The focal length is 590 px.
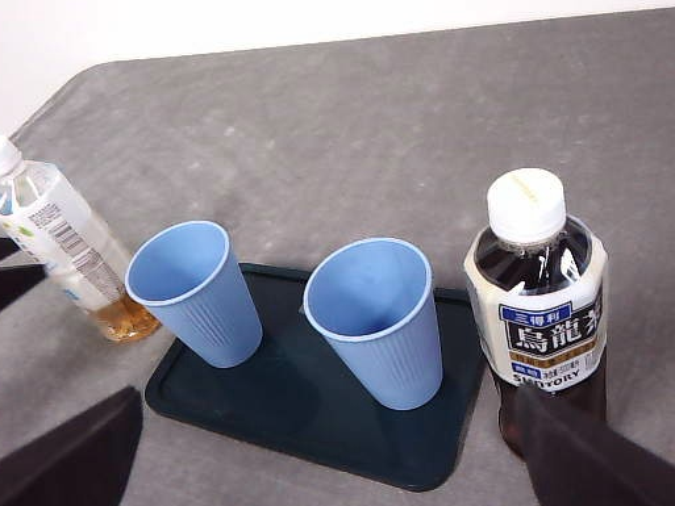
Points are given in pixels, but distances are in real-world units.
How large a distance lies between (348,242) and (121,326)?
0.22 m

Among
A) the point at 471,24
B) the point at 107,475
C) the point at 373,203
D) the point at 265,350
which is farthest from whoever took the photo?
the point at 471,24

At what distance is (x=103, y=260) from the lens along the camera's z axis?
19.06 inches

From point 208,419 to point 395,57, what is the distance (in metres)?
0.51

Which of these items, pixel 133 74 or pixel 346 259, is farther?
pixel 133 74

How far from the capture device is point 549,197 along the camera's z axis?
24.1 centimetres

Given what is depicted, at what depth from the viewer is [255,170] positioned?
67.7cm

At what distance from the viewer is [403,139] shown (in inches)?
25.05

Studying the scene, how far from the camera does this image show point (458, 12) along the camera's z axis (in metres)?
0.75

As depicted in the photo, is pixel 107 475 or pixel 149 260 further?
pixel 149 260

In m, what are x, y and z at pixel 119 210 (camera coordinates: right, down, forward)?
(-0.258, -0.050, 0.701)

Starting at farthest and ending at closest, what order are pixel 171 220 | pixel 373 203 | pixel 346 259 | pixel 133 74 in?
pixel 133 74 > pixel 171 220 > pixel 373 203 > pixel 346 259

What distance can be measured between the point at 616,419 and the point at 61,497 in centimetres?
36.7

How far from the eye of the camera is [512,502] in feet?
1.19

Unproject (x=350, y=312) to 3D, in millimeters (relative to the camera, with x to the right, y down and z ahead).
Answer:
(9, 42, 418)

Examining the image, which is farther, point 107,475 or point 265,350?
point 265,350

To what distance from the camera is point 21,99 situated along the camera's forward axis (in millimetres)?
1159

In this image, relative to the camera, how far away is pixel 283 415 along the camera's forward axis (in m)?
0.44

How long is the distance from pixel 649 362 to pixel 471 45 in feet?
1.51

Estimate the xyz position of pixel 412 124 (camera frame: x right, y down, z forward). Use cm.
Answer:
(8.2, -14.1, 65.0)

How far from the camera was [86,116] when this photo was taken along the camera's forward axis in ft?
2.94

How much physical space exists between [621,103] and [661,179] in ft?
0.37

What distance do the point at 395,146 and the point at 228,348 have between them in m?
0.29
